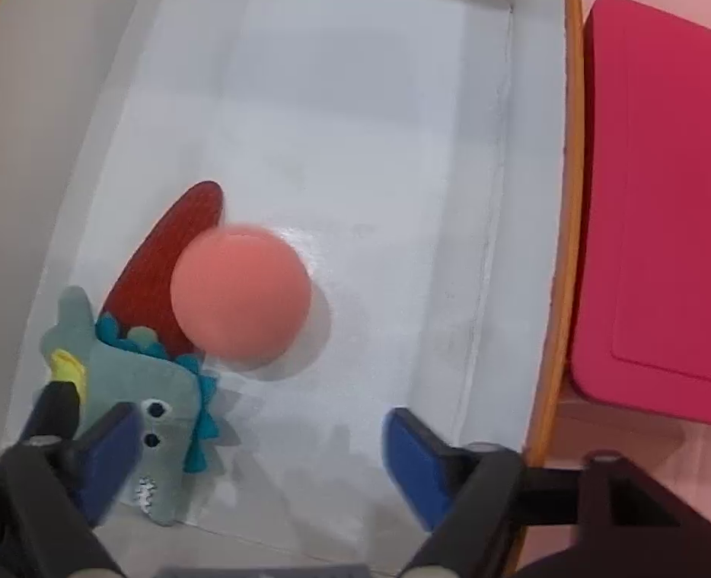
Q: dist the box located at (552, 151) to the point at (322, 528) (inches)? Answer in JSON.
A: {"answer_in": 6.9}
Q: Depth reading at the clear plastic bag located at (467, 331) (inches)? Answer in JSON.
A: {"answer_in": null}
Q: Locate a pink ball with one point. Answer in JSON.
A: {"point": [241, 294]}
